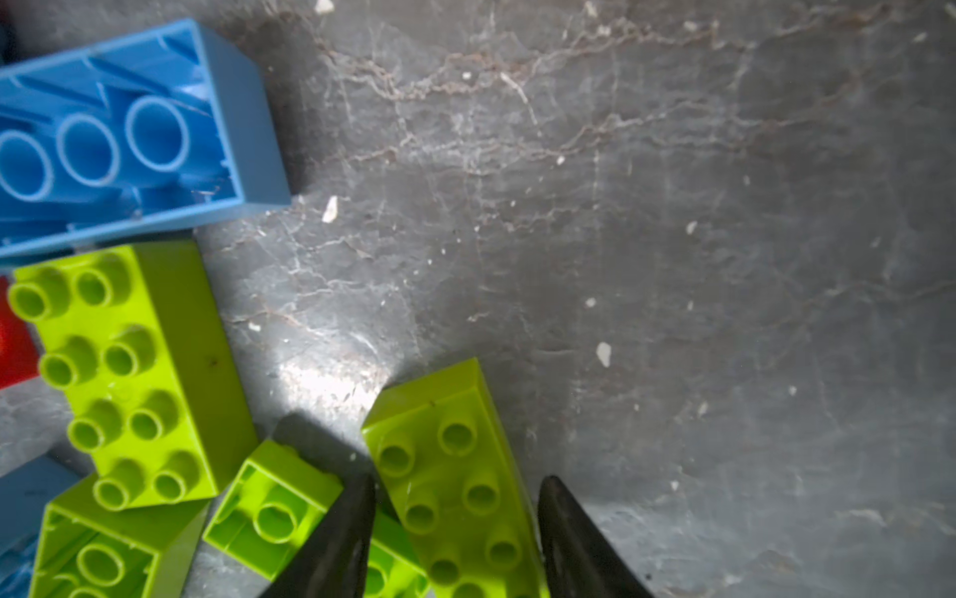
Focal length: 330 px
- If a gradient fades the image to black at its bottom edge, which of the lime green brick at pixel 121,306 or the blue brick at pixel 137,135 would be dimmed more?
= the lime green brick
- If a left-to-right scan line sweeps across the photo, does it pass the gripper after or before the blue brick at pixel 137,135?
= after
